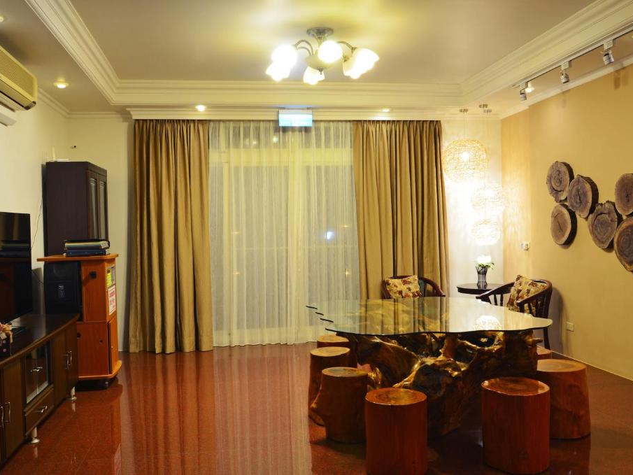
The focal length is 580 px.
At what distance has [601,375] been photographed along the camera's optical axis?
5020 millimetres

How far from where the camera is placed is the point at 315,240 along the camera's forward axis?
6.75m

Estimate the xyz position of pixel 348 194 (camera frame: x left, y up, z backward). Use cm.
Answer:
(-38, 51, -678)

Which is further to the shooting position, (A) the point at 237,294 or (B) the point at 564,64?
(A) the point at 237,294

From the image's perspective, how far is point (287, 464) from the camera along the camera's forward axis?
3.31 m

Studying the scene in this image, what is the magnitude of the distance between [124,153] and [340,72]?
264 cm

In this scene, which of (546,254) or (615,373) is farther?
(546,254)

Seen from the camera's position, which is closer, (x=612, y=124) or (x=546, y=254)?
(x=612, y=124)

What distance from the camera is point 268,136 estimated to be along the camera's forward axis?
6668 mm

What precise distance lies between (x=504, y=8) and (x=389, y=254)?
3157 millimetres

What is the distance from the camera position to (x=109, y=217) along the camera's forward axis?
21.4 feet

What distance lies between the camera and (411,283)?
6.45 meters

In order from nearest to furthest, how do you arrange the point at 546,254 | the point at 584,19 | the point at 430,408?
the point at 430,408 < the point at 584,19 < the point at 546,254

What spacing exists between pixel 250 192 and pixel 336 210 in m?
1.04

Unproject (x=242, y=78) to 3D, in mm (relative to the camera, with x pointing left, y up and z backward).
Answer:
(772, 1659, -5986)

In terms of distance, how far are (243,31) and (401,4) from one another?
1276mm

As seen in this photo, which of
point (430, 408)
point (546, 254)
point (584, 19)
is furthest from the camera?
point (546, 254)

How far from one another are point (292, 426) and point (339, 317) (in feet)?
2.65

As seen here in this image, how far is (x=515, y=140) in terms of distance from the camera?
22.3 feet

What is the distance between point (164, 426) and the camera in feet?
13.1

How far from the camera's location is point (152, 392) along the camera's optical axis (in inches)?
190

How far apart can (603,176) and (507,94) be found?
4.78 feet

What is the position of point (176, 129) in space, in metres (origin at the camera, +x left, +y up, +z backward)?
(1.57, 1.22, -6.45)
